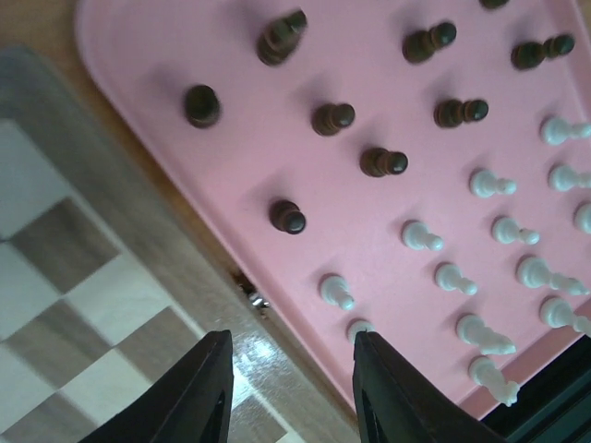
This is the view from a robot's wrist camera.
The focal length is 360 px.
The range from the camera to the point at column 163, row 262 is 156 mm.
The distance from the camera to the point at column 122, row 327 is 156 mm.
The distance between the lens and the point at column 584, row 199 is 225 mm.
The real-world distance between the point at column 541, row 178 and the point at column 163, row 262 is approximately 219 mm.
